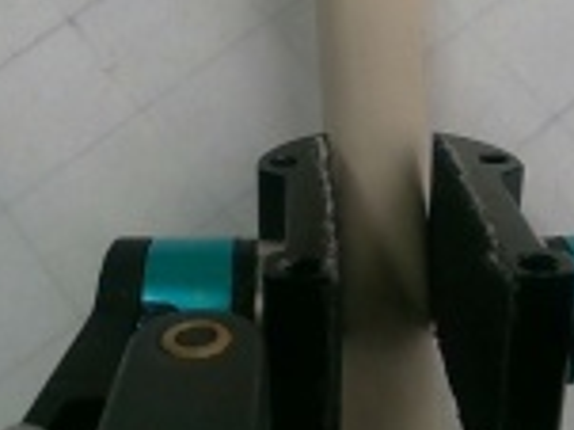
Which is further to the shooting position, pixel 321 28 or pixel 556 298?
pixel 321 28

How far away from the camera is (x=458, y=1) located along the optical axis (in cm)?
12.6

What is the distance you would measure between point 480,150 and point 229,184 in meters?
0.042

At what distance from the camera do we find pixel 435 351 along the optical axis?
95 mm

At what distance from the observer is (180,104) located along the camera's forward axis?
123 millimetres

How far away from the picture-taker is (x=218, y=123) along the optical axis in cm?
12.2

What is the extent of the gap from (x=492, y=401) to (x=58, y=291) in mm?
65

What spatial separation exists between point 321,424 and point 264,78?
6.4 cm

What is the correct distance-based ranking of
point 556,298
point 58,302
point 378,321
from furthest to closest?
point 58,302, point 378,321, point 556,298

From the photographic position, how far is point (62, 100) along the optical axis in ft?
0.404

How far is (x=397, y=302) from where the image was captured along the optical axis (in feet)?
0.311

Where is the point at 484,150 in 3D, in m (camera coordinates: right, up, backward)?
(0.021, 0.007, -0.088)

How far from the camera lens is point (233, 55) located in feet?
0.409

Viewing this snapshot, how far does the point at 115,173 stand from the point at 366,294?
0.146 ft

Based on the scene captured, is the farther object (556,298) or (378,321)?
(378,321)

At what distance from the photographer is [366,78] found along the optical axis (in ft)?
0.314

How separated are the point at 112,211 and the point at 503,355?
0.214 feet

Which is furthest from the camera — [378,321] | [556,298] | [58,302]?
[58,302]

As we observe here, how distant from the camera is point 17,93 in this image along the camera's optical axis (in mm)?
123

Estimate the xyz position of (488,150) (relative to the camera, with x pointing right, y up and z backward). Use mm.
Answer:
(22, 7, -88)

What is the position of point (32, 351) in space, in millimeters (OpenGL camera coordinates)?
(-34, -18, -113)
